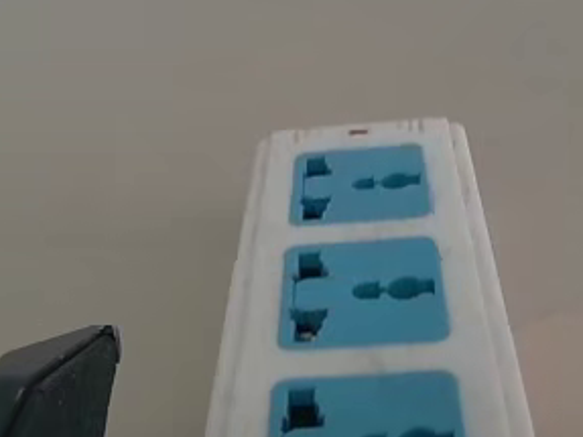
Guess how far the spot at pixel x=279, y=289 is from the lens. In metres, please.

Roughly 0.154 m.

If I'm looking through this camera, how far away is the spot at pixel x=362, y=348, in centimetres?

13.6 cm, roughly.

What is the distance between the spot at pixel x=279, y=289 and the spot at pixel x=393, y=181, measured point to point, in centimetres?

I get 4.6 cm.

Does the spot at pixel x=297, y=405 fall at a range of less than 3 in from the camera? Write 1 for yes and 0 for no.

0

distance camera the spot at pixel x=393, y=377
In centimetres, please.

I'd say 13.0 cm.

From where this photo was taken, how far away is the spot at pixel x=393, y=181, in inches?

About 7.3 in.

